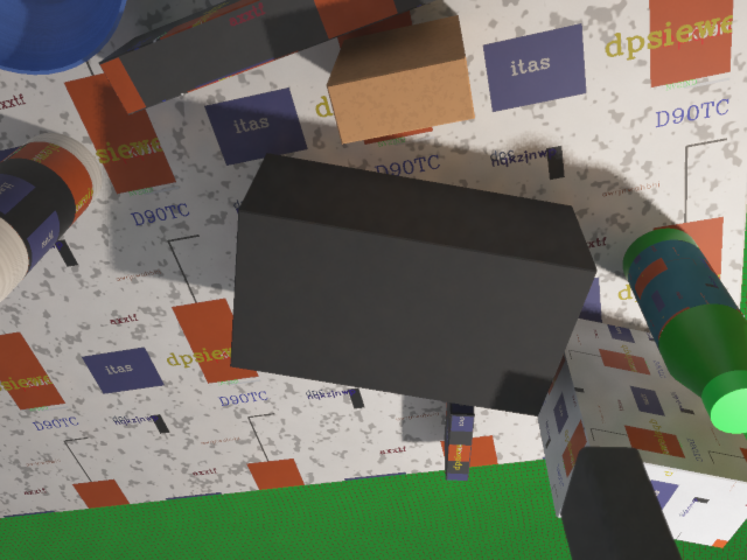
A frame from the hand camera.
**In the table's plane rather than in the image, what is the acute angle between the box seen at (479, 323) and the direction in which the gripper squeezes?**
8°.

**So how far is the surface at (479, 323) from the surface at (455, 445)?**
14.1 centimeters.

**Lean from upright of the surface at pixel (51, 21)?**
53°.

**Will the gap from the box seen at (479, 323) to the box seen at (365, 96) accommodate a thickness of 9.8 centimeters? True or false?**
False.

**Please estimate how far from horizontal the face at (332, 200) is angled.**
90°.

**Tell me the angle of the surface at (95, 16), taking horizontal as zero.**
43°.

